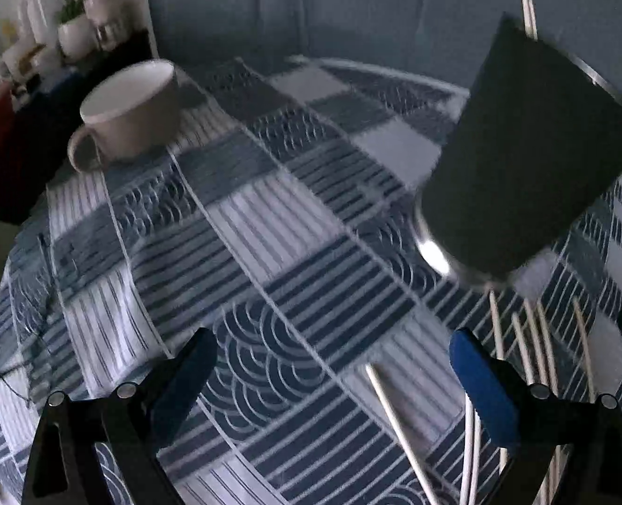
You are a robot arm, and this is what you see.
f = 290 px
What distance separates the spot at pixel (334, 408) from the spot at pixel (349, 14)? Report lengths in centimetres. Answer: Around 41.6 centimetres, point to point.
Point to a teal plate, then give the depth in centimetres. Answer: I can't spot any teal plate.
Give the pixel coordinates of the cream ceramic mug. Answer: (131, 113)
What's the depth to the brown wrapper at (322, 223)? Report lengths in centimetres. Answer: I'd need a view that shows the brown wrapper, and this one doesn't.
What's the camera depth reading for the spot at pixel (457, 110)? Report lengths in centimetres. Answer: Approximately 31.0 centimetres.
Where in the image can you see any pale wooden chopsticks? Answer: (521, 343)
